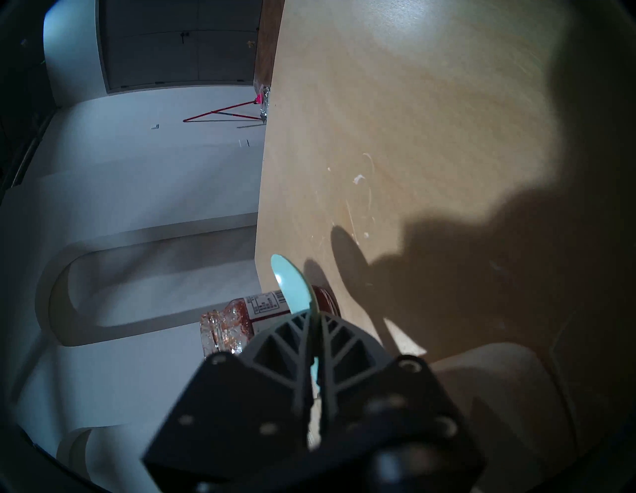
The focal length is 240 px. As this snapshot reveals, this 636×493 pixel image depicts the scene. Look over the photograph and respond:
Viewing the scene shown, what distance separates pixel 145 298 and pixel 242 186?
46.66 inches

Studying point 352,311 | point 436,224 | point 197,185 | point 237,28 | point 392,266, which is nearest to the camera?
point 436,224

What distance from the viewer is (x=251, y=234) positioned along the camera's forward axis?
6.845ft

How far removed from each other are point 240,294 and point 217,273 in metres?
0.257

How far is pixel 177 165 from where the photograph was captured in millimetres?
2073

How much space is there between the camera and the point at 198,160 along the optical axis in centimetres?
216.4

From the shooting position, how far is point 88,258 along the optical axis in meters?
1.641

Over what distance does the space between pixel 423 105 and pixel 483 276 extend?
0.199 ft

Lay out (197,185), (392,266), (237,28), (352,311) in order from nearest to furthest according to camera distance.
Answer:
(392,266)
(352,311)
(197,185)
(237,28)

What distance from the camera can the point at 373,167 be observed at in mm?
109

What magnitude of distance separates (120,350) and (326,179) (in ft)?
5.627

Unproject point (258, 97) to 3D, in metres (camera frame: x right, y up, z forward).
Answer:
(-0.734, 1.966, 3.005)

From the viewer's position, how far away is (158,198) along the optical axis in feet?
6.047

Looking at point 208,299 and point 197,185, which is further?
point 197,185

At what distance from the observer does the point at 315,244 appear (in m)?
0.190

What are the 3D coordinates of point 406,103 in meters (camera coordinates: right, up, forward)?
(0.034, 0.054, 0.085)

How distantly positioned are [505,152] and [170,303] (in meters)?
1.966

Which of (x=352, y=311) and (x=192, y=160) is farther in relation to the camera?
(x=192, y=160)

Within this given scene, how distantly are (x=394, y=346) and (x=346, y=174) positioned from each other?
94 mm

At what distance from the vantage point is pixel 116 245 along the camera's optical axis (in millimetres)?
1718

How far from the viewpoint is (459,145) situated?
6.9 centimetres

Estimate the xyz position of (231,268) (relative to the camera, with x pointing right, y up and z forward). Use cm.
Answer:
(-65.4, -16.7, 188.6)

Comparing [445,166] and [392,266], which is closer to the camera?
[445,166]
